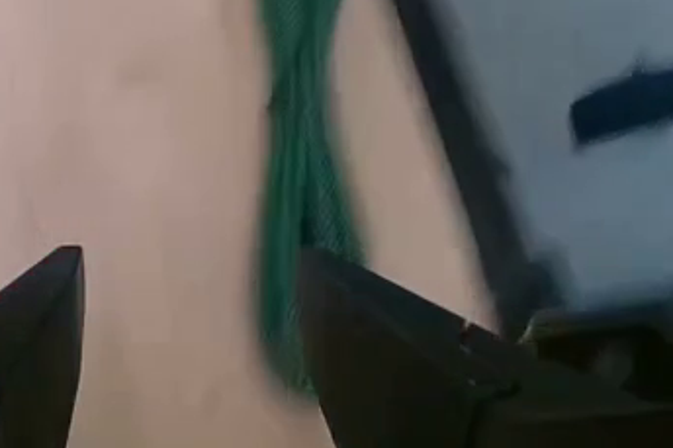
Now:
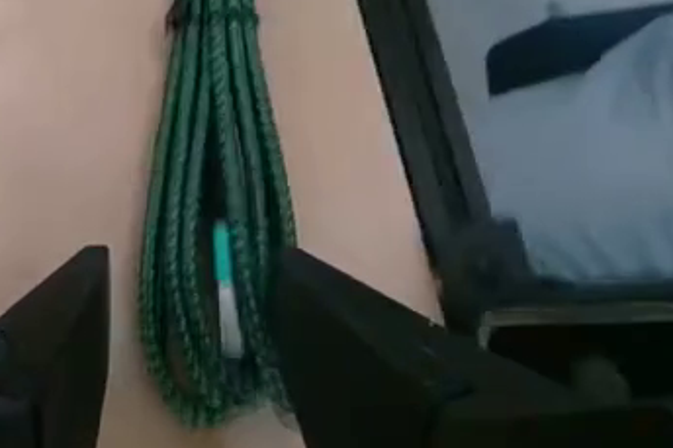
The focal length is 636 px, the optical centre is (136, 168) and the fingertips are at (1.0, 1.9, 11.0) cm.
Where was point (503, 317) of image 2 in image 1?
[545, 323]
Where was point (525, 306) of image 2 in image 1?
[562, 314]
